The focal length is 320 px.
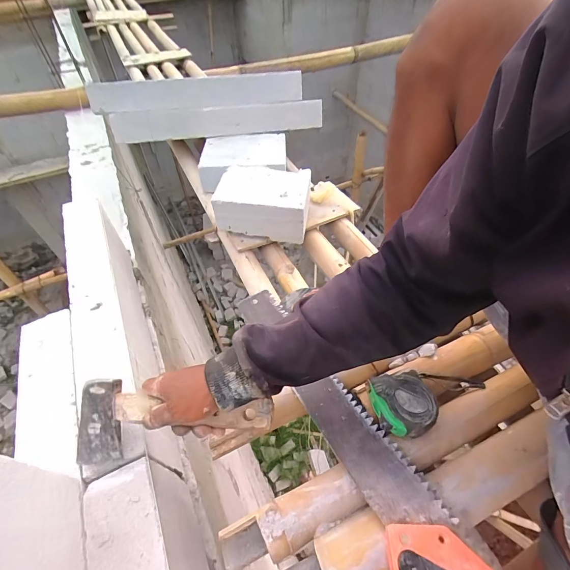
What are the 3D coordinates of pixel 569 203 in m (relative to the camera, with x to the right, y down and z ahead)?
(0.162, -0.046, 0.183)

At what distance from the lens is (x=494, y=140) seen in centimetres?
20.8

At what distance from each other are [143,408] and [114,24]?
2.57m

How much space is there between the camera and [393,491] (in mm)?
367

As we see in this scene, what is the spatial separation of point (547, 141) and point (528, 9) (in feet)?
0.63

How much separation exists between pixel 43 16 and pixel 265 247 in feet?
6.61

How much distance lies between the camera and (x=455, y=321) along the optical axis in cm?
33.9

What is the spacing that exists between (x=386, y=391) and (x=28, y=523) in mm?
390

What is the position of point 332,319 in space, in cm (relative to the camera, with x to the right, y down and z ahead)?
(4.9, 3.7, 33.7)

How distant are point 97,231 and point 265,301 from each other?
364 mm

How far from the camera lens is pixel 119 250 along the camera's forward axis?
0.80 metres

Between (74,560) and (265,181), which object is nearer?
(74,560)

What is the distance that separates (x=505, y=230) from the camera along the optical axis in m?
0.23

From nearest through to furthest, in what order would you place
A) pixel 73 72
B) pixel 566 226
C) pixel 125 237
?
1. pixel 566 226
2. pixel 125 237
3. pixel 73 72

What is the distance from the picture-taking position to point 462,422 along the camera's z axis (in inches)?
17.59

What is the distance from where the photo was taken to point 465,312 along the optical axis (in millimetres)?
338

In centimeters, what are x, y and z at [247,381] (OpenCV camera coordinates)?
(-4.0, 10.1, 33.8)

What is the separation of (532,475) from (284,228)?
0.56 m

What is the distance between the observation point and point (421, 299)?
32.6 cm

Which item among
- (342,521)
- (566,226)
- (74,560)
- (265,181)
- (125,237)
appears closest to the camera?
(566,226)

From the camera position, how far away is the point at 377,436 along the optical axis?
412 millimetres

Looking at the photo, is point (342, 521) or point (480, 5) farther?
point (342, 521)
